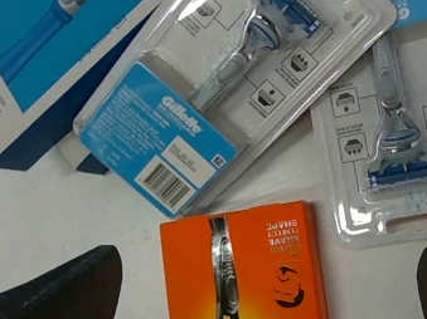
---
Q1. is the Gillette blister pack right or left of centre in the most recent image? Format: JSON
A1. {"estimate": "right"}

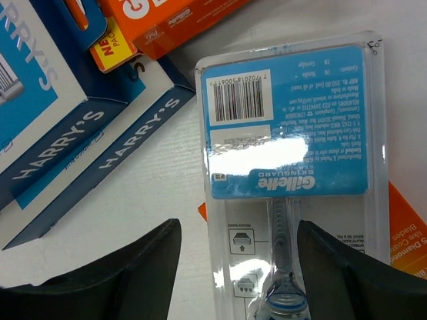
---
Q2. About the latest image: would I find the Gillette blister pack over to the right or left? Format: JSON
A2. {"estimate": "right"}

